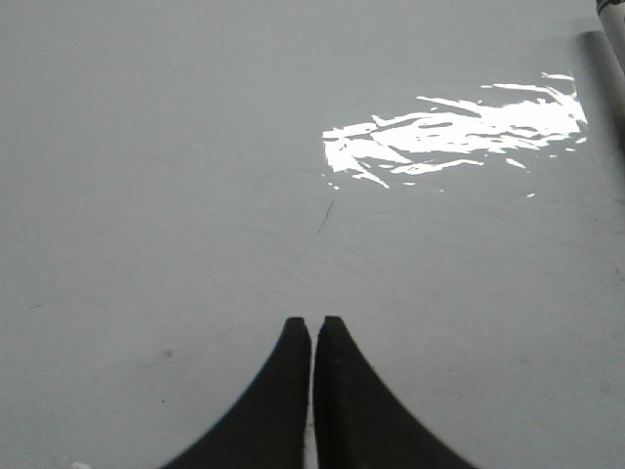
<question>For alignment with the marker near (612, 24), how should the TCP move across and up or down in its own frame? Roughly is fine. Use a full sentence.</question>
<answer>It's 14 centimeters right and 8 centimeters up in the gripper's frame.</answer>
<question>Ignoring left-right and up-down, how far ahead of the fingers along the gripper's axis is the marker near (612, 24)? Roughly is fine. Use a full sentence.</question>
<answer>The remaining forward travel before the fingers are even with the marker near (612, 24) is 14 centimeters.</answer>
